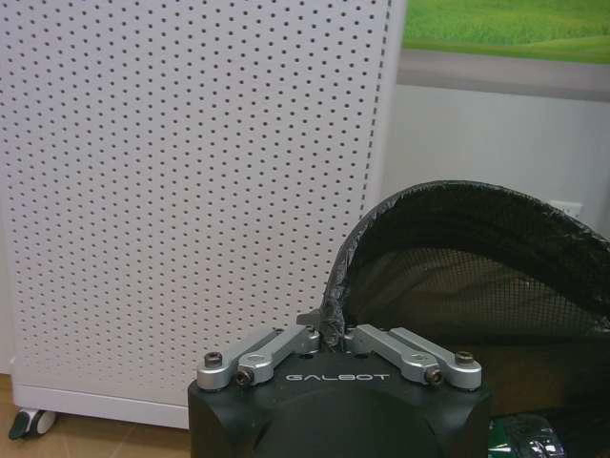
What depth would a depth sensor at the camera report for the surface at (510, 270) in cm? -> 26.8 centimeters.
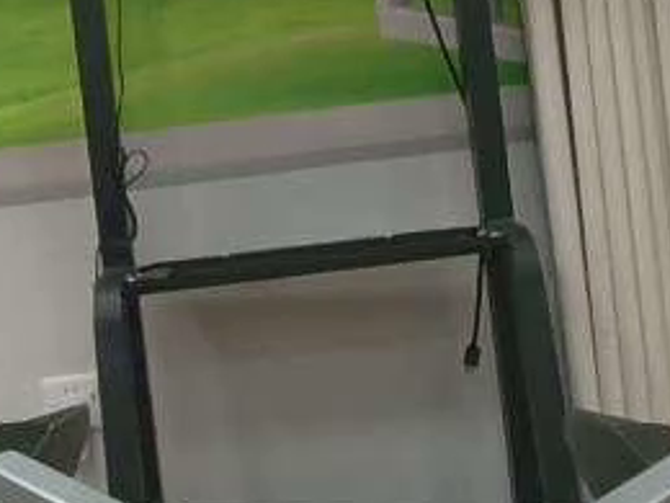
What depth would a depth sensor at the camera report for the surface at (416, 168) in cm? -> 150.5 centimeters.
